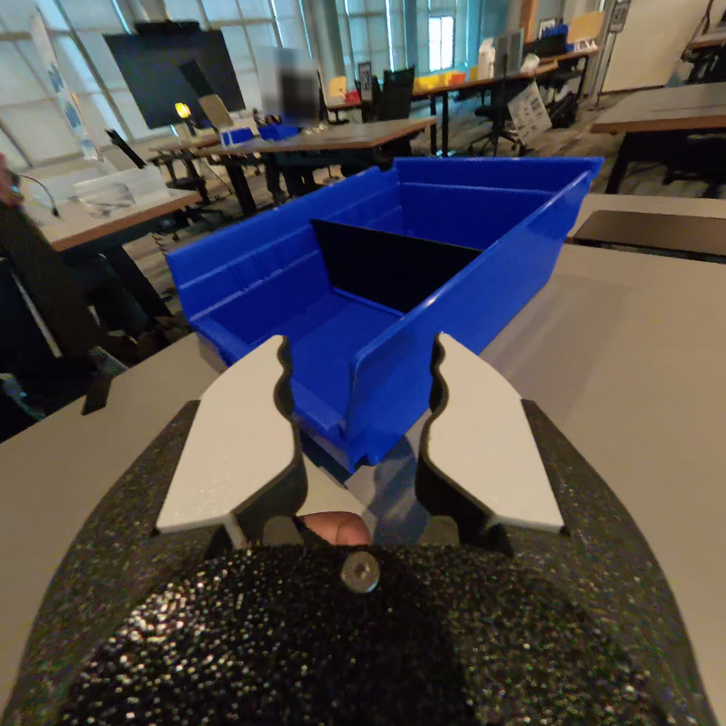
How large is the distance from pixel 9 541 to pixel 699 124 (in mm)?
1794

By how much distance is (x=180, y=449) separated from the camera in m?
0.075

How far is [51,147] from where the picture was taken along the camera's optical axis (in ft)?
14.183

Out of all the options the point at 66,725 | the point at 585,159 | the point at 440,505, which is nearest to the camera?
the point at 66,725

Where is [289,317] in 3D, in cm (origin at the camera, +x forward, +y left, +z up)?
(32.9, 7.9, 4.9)

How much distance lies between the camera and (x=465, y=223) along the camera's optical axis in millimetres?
337

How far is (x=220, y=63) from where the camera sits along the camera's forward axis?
467.2 cm

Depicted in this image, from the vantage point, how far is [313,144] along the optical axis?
2080 mm

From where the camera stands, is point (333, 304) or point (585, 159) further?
point (333, 304)

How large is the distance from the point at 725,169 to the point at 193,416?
2.233m

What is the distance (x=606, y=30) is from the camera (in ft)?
14.468

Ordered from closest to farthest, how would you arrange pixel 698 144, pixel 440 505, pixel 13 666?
pixel 440 505 < pixel 13 666 < pixel 698 144

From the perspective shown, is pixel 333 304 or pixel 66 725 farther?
pixel 333 304

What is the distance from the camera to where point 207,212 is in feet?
11.988

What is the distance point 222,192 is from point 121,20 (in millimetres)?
2993

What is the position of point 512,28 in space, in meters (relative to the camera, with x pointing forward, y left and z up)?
(4.899, -2.373, 5.313)

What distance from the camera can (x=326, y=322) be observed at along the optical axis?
315 mm

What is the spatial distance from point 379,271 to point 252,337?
141 mm

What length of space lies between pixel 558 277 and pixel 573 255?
0.176 feet

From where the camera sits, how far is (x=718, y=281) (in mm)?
269

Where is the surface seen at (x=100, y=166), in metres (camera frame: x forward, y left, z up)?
(1.454, 1.239, 0.929)

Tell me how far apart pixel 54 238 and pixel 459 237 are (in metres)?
1.382

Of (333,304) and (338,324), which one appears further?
(333,304)
